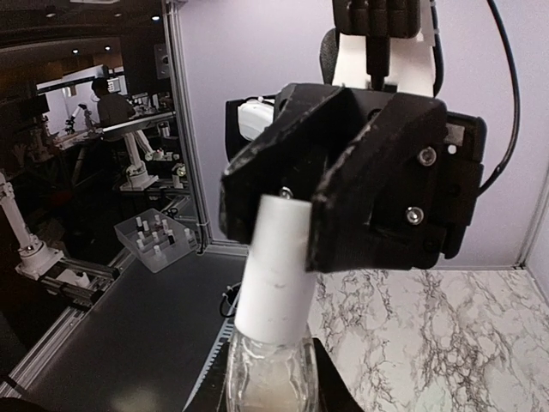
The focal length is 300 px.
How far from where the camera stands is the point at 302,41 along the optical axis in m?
0.607

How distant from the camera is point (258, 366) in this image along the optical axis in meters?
0.061

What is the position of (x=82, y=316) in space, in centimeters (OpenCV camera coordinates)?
(-48.4, 29.7, 63.7)

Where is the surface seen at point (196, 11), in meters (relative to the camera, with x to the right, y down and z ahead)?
(-0.177, -0.480, 0.621)

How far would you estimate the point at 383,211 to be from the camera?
0.103 m

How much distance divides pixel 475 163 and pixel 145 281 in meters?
0.824

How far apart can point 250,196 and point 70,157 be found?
11.822ft

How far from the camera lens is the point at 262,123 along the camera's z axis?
37.4cm

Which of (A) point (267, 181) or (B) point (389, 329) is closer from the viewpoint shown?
(A) point (267, 181)

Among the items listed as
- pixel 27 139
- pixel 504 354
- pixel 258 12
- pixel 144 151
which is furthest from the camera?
pixel 27 139

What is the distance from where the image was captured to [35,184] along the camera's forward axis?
2419 mm

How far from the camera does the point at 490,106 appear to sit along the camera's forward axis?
1.834ft

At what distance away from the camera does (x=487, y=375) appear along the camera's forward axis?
15.80 inches

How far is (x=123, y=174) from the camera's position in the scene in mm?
1356

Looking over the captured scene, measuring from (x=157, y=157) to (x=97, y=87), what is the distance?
2550 mm

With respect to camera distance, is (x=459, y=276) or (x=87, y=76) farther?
(x=87, y=76)

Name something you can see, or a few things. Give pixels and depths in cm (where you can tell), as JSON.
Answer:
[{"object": "white cap", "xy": [274, 267], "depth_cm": 5.8}, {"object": "glass bottle", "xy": [268, 378]}]

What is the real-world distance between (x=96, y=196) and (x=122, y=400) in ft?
10.915
